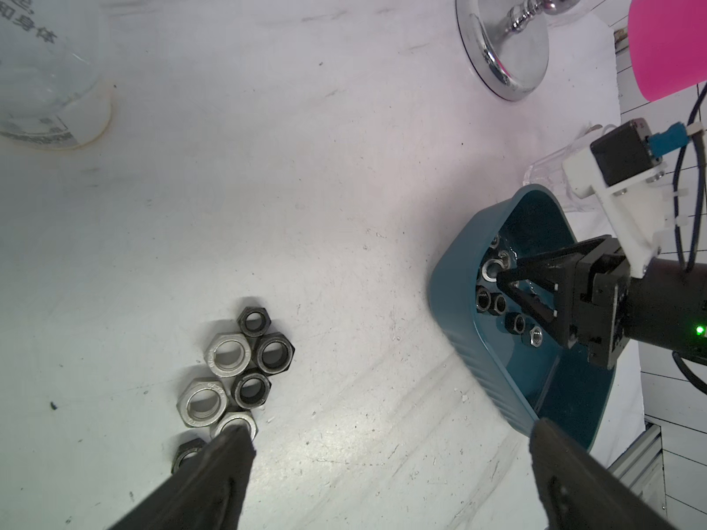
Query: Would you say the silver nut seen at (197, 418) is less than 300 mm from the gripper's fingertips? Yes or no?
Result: yes
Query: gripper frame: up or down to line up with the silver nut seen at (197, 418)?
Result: down
